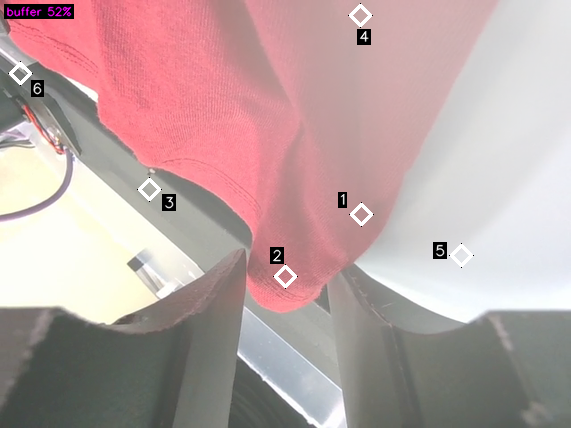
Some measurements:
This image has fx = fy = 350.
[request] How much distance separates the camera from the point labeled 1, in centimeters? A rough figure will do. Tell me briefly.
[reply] 11 centimetres, roughly.
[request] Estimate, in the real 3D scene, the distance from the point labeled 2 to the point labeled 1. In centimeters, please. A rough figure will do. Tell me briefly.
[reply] approx 4 centimetres
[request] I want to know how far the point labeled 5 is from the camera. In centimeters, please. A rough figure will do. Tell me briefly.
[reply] Looks like 11 centimetres.
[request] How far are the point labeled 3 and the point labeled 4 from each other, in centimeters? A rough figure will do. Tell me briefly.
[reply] They're about 25 centimetres apart.
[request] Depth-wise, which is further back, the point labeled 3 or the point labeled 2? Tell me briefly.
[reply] Looks like the point labeled 3.
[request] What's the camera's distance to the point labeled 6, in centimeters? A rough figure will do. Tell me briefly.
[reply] It's about 33 centimetres away.
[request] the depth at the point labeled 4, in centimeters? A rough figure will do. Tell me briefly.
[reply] Close to 7 centimetres.
